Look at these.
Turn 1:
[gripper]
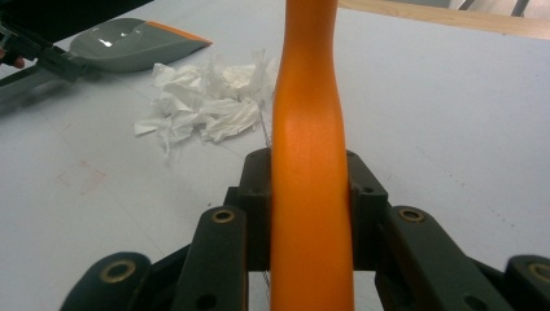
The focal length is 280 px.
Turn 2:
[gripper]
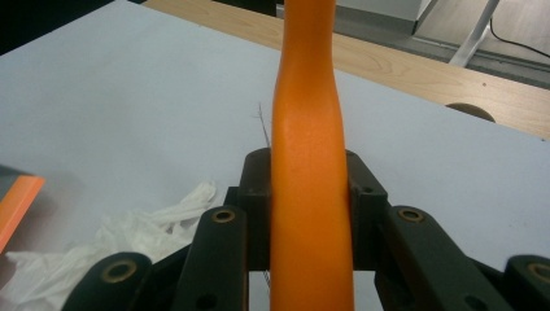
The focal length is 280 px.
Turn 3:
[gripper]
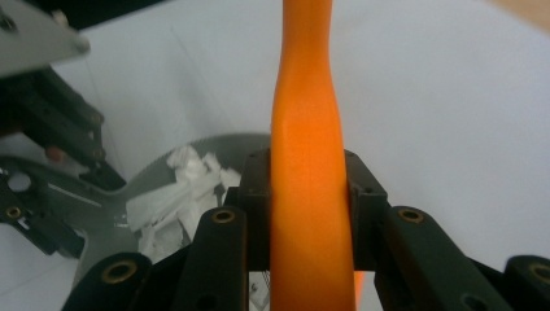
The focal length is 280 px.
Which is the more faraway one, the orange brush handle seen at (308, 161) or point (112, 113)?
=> point (112, 113)
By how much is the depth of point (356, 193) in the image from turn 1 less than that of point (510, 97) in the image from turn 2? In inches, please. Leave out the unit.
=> 8.1
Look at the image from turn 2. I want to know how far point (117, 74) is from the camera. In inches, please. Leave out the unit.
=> 12.8
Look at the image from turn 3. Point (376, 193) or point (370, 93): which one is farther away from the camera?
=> point (370, 93)
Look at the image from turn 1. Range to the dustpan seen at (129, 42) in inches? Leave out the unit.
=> 16.9
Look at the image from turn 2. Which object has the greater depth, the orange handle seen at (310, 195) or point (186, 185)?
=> point (186, 185)
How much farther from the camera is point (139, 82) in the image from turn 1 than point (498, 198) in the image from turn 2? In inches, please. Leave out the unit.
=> 6.0
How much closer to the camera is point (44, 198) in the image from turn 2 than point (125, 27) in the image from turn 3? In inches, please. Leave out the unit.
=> 2.9
